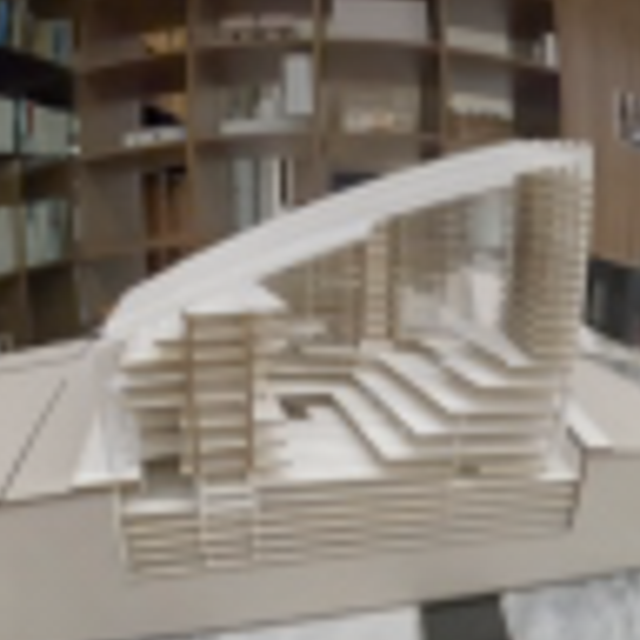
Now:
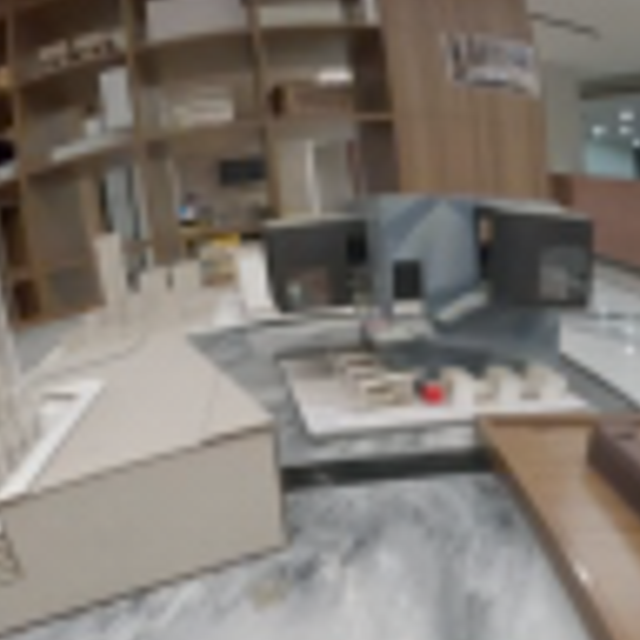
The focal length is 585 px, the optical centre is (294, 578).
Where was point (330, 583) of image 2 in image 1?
out of view
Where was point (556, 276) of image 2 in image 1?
out of view
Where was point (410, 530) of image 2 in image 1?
out of view
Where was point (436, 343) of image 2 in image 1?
out of view
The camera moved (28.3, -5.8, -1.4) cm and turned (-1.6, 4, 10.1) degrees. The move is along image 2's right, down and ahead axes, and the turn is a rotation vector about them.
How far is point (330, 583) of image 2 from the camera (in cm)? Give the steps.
In image 1: out of view, so can't triangulate
Depth ≈ 35.0 cm
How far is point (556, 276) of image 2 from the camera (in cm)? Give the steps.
In image 1: out of view, so can't triangulate
Depth ≈ 43.5 cm
